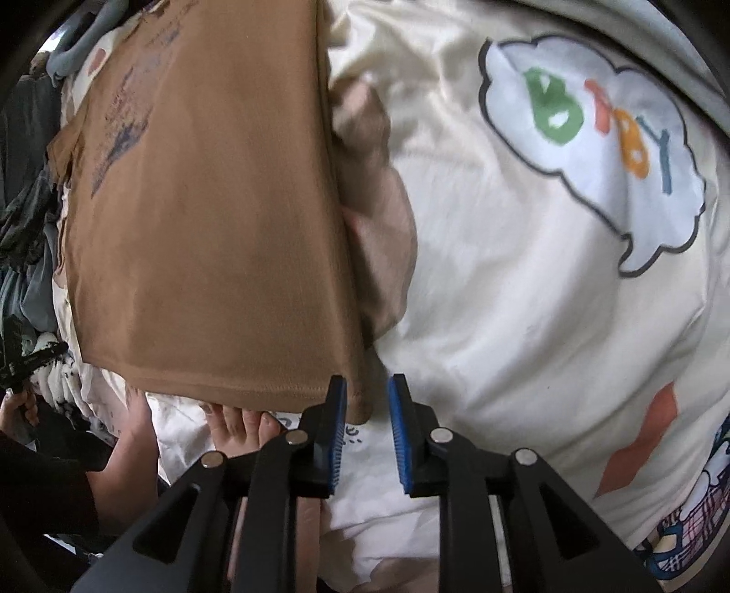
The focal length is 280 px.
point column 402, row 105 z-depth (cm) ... 12.5
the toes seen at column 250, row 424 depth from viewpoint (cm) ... 18.7
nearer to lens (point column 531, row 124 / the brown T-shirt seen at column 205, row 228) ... point column 531, row 124
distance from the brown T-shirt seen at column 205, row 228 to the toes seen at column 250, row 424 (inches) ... 5.7
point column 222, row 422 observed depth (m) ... 0.200
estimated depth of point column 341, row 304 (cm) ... 13.7
